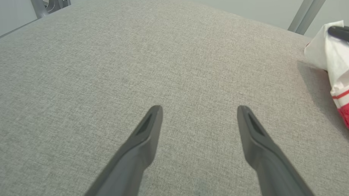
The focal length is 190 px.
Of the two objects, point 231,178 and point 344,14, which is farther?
point 344,14

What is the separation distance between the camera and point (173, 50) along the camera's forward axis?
257 mm

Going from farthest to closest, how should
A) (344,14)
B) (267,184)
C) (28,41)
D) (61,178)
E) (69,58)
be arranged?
(344,14) → (28,41) → (69,58) → (61,178) → (267,184)

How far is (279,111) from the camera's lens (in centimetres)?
20.0

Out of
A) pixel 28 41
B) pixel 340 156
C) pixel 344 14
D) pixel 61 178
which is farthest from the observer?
pixel 344 14

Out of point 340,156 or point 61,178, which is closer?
point 61,178

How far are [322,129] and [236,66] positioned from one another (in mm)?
127

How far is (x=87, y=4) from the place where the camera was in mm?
355

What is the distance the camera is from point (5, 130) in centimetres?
16.9

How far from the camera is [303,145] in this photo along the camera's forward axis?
174 millimetres

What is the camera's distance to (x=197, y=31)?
1.004 feet

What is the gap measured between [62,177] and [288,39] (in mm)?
403

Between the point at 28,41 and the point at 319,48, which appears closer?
the point at 319,48

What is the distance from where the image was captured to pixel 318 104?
214 mm

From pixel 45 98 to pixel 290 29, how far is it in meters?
0.790

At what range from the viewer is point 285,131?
18.3cm

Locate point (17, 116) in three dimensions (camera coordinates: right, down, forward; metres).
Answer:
(-0.140, 0.017, 0.177)

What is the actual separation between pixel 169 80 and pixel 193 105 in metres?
0.045

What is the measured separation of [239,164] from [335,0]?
2.460 ft

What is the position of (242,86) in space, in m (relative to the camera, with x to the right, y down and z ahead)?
(0.084, -0.015, 0.222)

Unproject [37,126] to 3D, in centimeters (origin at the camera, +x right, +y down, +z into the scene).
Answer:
(-12.0, 2.4, 17.2)

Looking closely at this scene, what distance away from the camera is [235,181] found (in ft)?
0.498

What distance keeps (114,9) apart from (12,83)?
0.676ft
